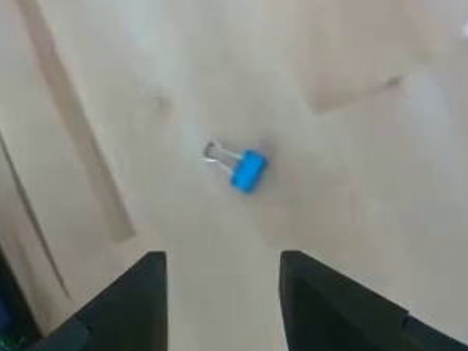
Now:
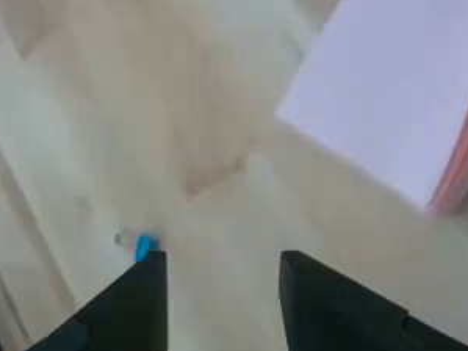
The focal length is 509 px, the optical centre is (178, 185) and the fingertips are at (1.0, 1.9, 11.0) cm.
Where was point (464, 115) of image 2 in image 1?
out of view
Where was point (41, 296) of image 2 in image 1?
[79, 207]
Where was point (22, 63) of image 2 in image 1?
out of view
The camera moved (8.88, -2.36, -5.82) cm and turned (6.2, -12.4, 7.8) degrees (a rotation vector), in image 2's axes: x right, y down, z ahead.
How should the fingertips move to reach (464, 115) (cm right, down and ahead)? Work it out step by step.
Match in image 1: out of view, so can't triangulate
Depth ≈ 17.3 cm
Right of the camera = (x - centre x) × depth / focal length = (464 - 178) × 17.3 / 509 = 9.7 cm
Down from the camera = (y - centre y) × depth / focal length = (115 - 185) × 17.3 / 509 = -2.4 cm
From the fingertips = (right, down, depth) - fingertips = (9.7, -2.4, 17.3) - (1.0, 1.9, 11.0) = (8.7, -4.3, 6.3) cm
If I closed now, would that point be between the fingertips? no
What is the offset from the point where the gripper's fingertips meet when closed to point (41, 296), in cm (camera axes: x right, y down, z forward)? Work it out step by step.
Match in image 1: (79, 207)
Lens distortion: small
With the camera's turn undone = (79, 207) rotated by (-6.2, 12.4, -7.8) degrees = (197, 268)
Disparity in x = 197 - 41 = 156 px
Pixels from centre = 197 - 178 = 19 px
Depth = (focal length × move right - pixels from centre × move ahead) / disparity = (509 × 8.88 - 19 × (-5.82)) / 156 = (4519.92 - (-110.58)) / 156 = 4630.5 / 156 = 29.7 cm
Right of the camera = (x - centre x) × depth / focal length = (41 - 178) × 29.7 / 509 = -8.0 cm
Down from the camera = (y - centre y) × depth / focal length = (296 - 185) × 29.7 / 509 = 6.5 cm
From the fingertips = (right, down, depth) - fingertips = (-8.0, 6.5, 29.7) - (1.0, 1.9, 11.0) = (-9.0, 4.6, 18.7) cm
If I closed now, would that point be between the fingertips? no
